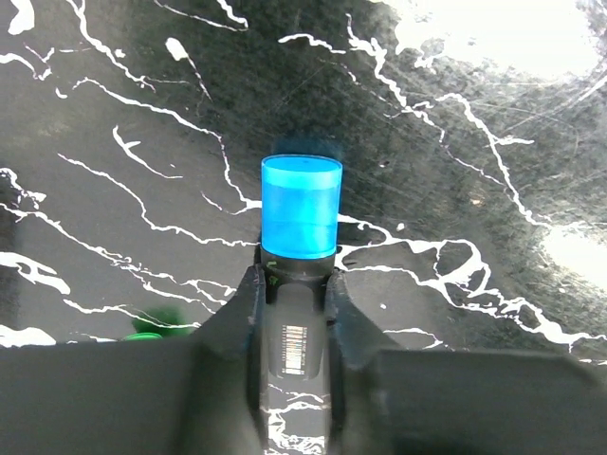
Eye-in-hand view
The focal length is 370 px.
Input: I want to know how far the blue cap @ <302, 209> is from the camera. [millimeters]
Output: Around 119 millimeters.
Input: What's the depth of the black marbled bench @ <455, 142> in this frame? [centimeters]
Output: Estimated at 12.1 centimeters.
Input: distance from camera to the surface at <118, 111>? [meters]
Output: The surface at <118, 111> sits about 0.125 meters away.
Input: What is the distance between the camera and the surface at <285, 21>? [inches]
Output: That's 4.2 inches.
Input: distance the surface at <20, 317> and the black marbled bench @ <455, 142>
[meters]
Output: The distance is about 0.214 meters.
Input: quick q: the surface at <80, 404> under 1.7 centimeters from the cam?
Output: no
